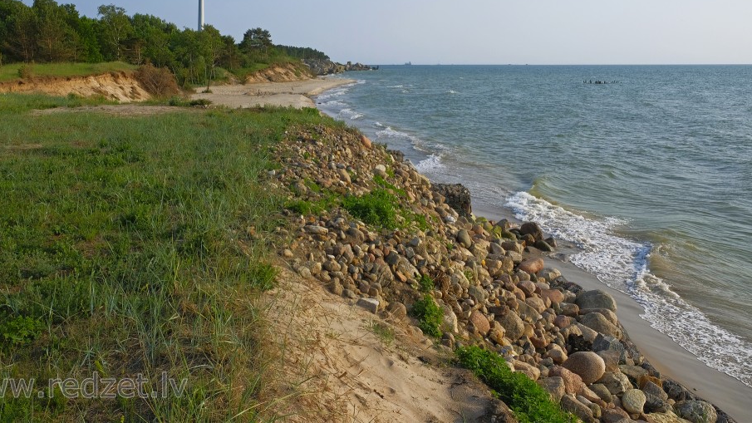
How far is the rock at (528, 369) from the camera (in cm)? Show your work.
Opposite edges: (512, 362), (540, 376)
Real span: about 40.9 cm
Apparent span = sqrt((540 - 512)^2 + (376 - 362)^2) = 31 px
Focal length: about 470 px
Distance = focal length * real span / apparent span = 470 * 40.9 / 31 = 620.1 cm
